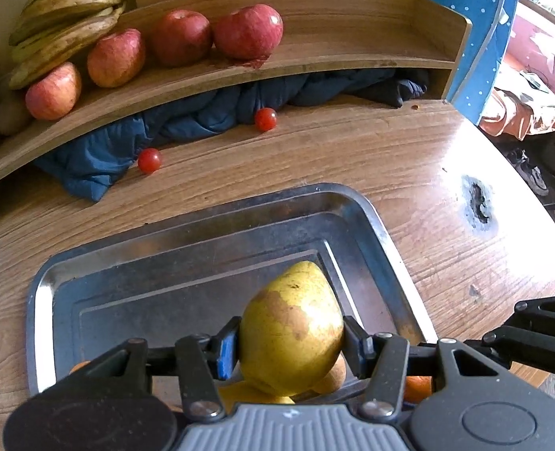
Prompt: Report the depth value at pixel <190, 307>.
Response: 19.8 cm

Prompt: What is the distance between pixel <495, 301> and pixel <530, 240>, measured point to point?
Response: 10.1 cm

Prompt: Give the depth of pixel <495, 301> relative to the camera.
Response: 19.4 cm

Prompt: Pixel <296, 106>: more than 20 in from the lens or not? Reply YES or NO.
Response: NO

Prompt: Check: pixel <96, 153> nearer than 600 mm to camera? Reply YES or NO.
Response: YES

